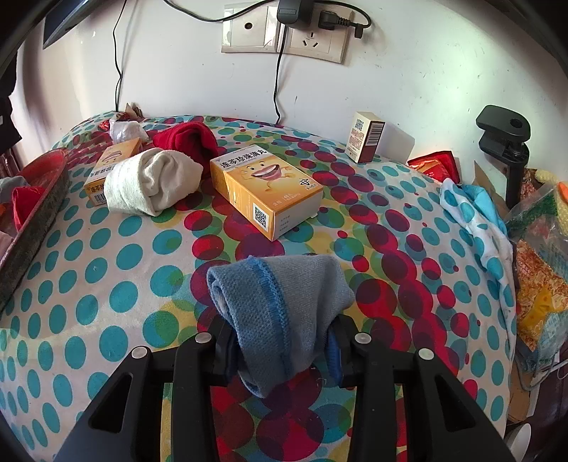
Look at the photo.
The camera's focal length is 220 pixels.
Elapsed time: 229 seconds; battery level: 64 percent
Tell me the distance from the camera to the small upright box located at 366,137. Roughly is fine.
221 millimetres
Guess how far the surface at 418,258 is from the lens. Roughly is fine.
164 millimetres
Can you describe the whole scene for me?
A black gripper is over a table covered in a pattern of overlapping coloured dots, with a bluish-grey folded fabric item between its fingers. Small boxes and rolled or bunched fabric items lie further back, with a bowl at the left edge and a plastic bag at the right. Behind the table is a pale wall with sockets and black cables.
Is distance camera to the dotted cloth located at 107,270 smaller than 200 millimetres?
Yes
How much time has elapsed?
229 seconds
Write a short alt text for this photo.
A gripper holds a folded piece of fabric over a table with a colourful dotted covering.
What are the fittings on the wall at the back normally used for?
Supplying electrical power
